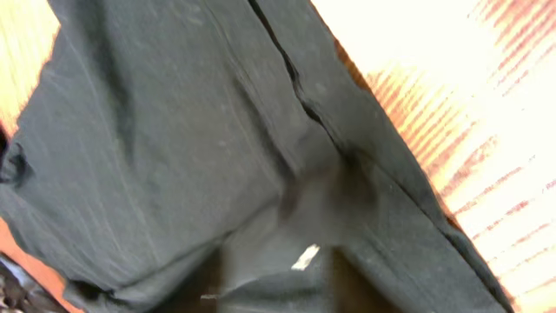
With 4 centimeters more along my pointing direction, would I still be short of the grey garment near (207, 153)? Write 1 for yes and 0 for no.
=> 1
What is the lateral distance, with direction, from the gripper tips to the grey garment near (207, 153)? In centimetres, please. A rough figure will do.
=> Left 4 centimeters
